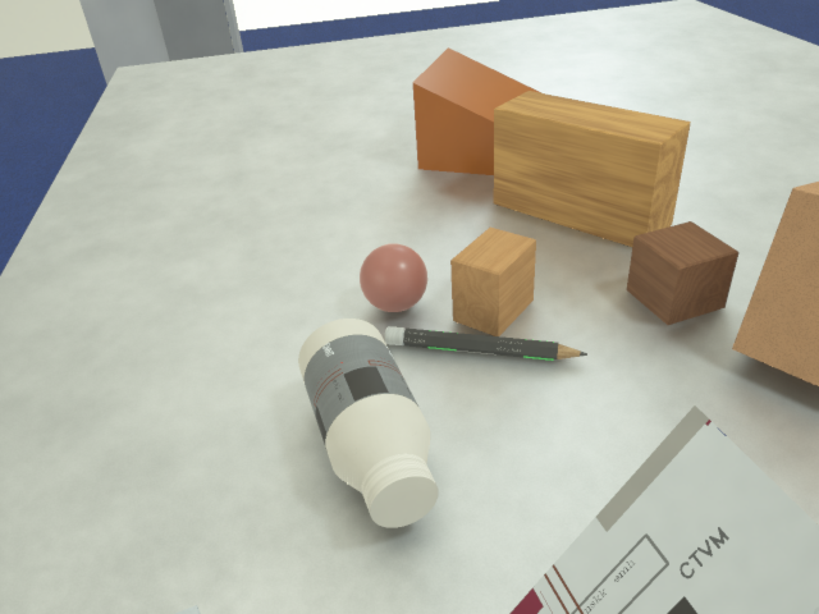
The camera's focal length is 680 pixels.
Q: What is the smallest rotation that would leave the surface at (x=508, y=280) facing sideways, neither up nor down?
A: 0°
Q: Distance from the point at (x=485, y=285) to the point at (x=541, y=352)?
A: 5 centimetres
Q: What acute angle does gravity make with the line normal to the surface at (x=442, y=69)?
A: 23°
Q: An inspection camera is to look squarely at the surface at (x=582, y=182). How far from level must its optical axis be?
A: 0°
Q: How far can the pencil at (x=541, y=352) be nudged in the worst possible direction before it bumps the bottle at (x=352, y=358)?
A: 3 centimetres
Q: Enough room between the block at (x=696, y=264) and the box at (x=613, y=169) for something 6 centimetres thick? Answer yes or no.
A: no
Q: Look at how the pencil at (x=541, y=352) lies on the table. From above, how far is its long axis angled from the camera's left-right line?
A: 13°
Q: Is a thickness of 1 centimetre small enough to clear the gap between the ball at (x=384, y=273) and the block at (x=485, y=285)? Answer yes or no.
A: yes
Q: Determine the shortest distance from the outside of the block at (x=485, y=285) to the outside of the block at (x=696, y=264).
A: 6 centimetres
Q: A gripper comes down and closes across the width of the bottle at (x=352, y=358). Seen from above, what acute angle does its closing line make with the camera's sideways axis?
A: 16°
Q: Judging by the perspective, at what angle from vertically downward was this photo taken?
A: 54°
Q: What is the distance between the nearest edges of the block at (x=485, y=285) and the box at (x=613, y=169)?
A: 9 centimetres
